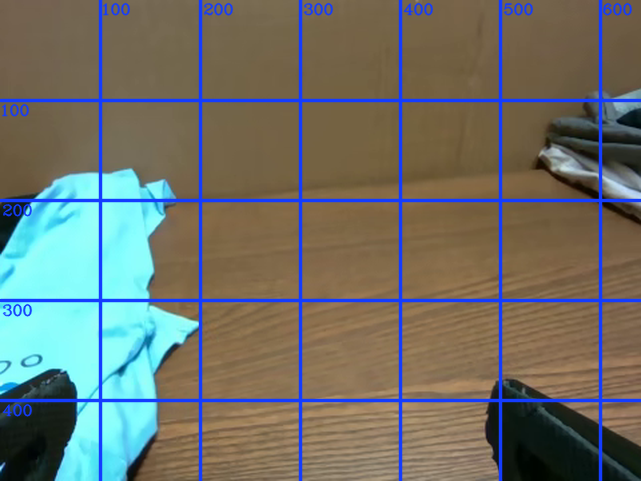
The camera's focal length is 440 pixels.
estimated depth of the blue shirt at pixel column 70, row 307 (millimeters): 366
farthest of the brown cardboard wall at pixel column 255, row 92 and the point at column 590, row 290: brown cardboard wall at pixel column 255, row 92
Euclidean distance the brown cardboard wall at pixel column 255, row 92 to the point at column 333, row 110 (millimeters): 109
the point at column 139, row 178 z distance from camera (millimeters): 574
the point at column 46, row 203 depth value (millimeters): 458
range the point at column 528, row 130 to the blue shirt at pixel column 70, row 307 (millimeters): 679
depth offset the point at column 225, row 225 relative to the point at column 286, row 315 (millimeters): 151
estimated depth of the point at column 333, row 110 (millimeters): 599
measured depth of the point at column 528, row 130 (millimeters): 701
